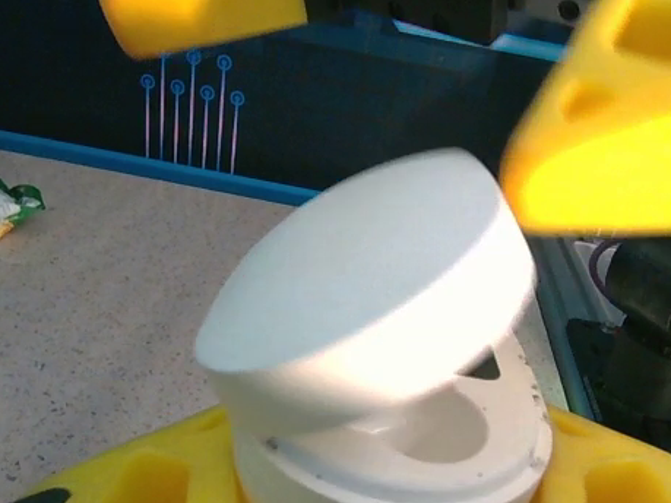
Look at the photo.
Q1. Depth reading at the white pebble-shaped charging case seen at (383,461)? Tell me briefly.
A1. The depth is 5.7 centimetres.

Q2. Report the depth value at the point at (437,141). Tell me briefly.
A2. Depth: 66.5 centimetres.

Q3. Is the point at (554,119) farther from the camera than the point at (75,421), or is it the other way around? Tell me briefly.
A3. I think the point at (75,421).

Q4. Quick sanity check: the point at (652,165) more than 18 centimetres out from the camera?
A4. No

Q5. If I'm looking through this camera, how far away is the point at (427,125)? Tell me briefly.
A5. About 65.8 centimetres.

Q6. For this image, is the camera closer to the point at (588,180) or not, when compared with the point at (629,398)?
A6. Yes

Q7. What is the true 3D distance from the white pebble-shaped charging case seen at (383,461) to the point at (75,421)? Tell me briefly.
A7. 33.8 centimetres

